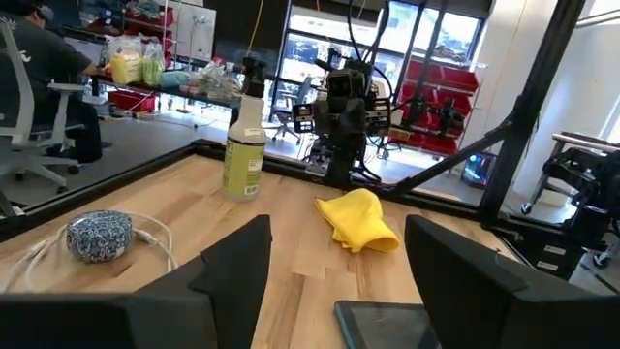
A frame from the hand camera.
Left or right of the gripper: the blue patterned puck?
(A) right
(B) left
(B)
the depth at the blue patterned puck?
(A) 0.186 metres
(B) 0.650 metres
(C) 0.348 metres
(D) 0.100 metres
(C)
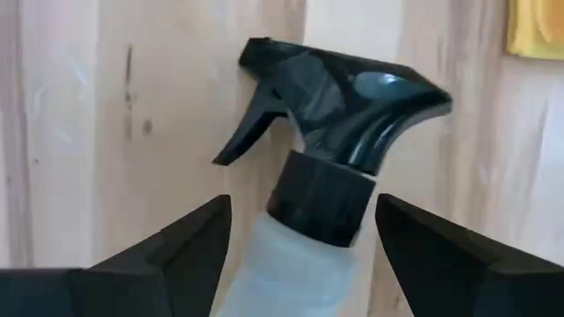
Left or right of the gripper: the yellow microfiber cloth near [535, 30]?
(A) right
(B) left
(A)
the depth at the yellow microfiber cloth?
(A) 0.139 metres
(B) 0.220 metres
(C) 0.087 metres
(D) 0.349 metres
(A)
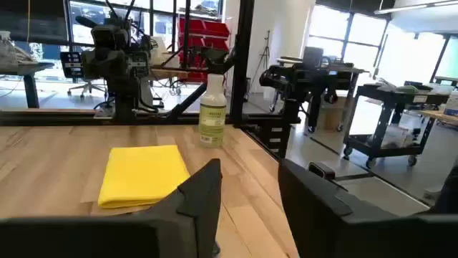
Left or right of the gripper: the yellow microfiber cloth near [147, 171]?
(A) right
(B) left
(B)
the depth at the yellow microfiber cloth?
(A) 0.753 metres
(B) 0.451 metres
(B)
